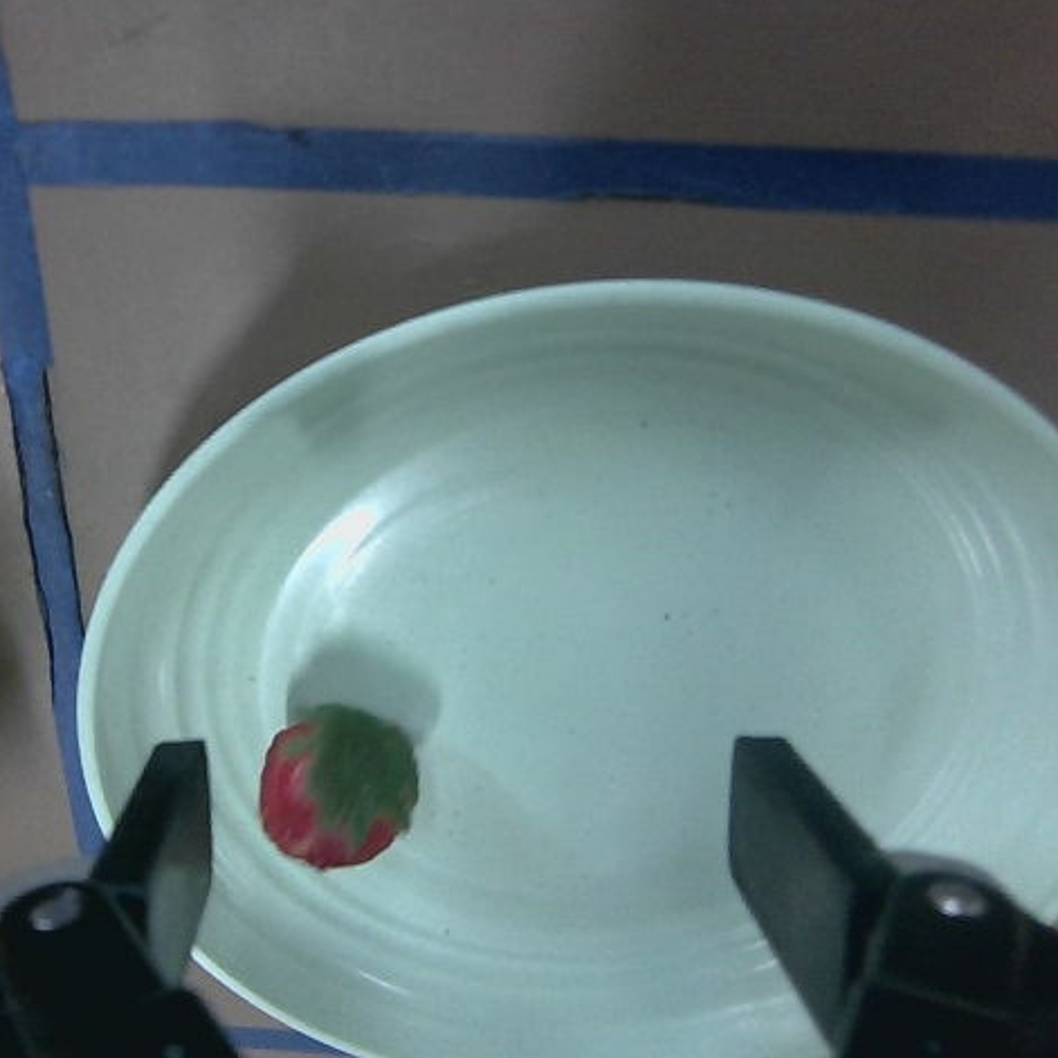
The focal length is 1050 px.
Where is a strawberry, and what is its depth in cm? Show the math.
Location: (340, 771)
Edge pixels: (314, 867), (361, 712)
Span in pixels = √((361 - 314)² + (867 - 712)²) = 162 px
Physical span ≈ 3.2 cm
Depth = focal length × physical span / span in pixels = 1050 × 3.2 / 162 = 20.7 cm
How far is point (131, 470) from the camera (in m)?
0.20
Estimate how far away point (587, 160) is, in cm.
16.4
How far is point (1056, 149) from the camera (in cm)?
15.9
